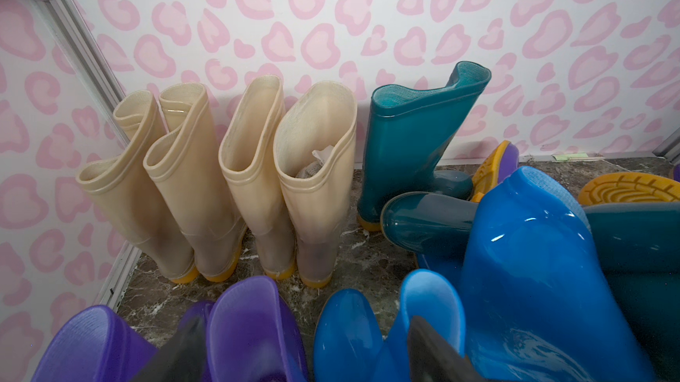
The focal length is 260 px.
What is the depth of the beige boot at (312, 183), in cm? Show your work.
Actual size ≈ 28.7 cm
Edge pixels: (307, 285), (317, 83)
Size in the image = √((317 − 307)² + (285 − 83)²) = 202 px
Depth = focal length × actual size ÷ size in the image = 260 × 28.7 ÷ 202 = 36.9 cm
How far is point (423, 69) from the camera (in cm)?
49.3
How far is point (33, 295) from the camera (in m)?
0.382
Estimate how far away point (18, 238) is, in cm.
36.3
